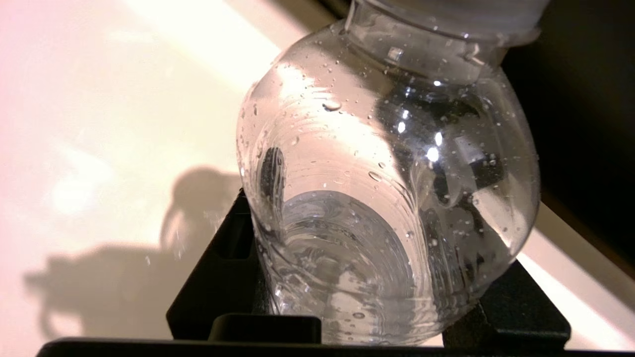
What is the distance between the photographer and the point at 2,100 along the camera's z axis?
0.162 metres

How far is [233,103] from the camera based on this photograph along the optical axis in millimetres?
218

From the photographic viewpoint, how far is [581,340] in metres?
0.309

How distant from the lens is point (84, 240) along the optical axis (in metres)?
0.159

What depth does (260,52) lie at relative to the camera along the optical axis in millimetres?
243
